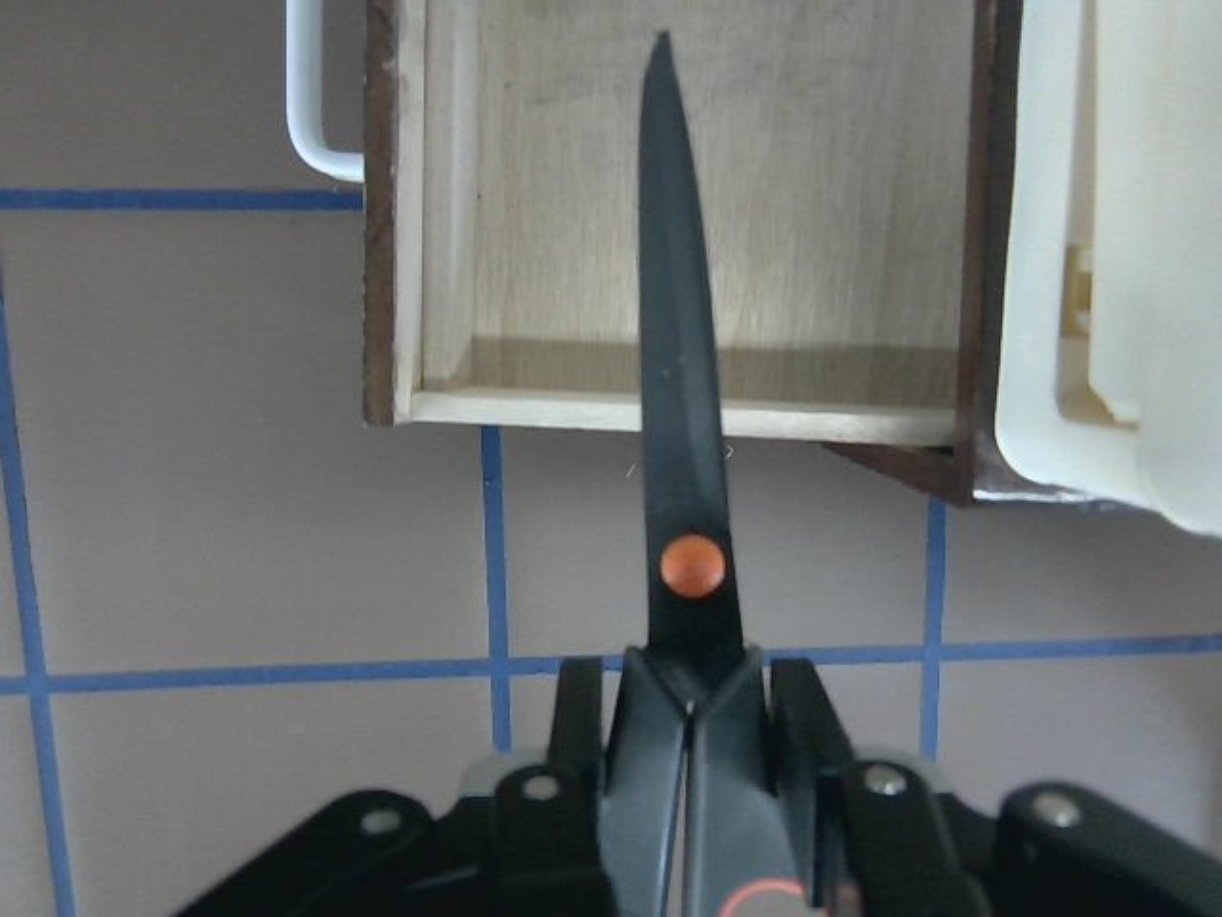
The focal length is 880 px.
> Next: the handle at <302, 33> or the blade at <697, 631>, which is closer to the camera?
the blade
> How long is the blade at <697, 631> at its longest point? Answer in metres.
around 0.10m
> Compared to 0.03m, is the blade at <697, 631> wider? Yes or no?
no
